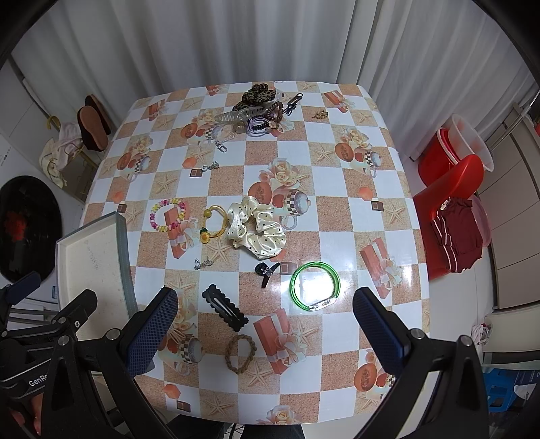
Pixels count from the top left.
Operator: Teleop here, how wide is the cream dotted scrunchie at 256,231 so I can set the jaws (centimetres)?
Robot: 7.0 centimetres
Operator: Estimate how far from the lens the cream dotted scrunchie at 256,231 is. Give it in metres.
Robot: 0.329 metres
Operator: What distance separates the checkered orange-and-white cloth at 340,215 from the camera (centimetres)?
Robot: 34.7 centimetres
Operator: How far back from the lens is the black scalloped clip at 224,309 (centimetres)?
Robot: 29.6 centimetres
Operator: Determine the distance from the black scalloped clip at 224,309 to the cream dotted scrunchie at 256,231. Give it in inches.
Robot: 5.2 inches
